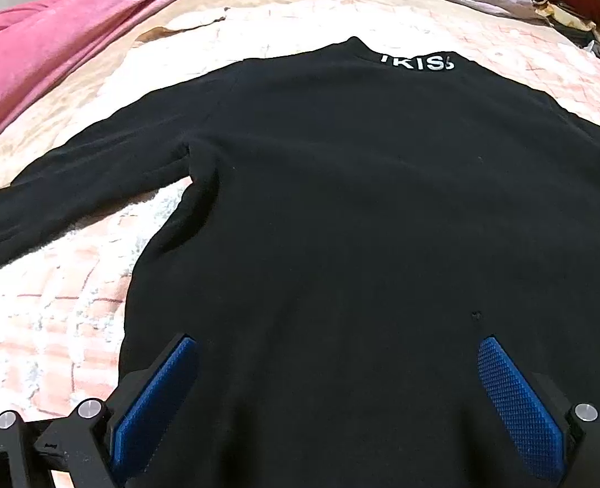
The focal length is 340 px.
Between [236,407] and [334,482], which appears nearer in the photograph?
[334,482]

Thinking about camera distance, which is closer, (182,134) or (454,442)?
(454,442)

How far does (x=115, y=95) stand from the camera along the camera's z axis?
35.3cm

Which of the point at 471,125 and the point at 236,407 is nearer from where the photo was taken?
the point at 236,407

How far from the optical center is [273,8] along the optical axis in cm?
53.0

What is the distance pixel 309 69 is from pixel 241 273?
0.231 m

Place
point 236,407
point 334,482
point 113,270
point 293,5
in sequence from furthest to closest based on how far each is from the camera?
point 293,5
point 113,270
point 236,407
point 334,482

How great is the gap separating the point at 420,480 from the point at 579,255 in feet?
0.619

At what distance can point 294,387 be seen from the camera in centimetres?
14.8

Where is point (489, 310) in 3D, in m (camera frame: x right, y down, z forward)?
(0.103, 0.037, 0.165)

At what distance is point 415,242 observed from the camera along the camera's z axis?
195 millimetres

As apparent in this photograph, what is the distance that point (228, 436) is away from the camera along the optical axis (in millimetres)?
135

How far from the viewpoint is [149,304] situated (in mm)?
166

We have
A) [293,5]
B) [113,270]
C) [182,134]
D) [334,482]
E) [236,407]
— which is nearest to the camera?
[334,482]

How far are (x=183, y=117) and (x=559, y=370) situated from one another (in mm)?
333

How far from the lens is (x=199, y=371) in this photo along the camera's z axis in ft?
0.500

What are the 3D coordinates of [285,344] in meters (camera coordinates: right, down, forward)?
(-0.007, 0.048, 0.160)

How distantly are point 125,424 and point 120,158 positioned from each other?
0.243 metres

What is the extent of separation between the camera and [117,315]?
0.179 m

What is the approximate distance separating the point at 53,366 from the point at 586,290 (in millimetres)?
346

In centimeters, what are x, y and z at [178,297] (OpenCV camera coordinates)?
(-6.4, 2.8, 17.1)

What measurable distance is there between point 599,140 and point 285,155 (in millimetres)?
367

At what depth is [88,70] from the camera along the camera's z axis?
1.465 feet
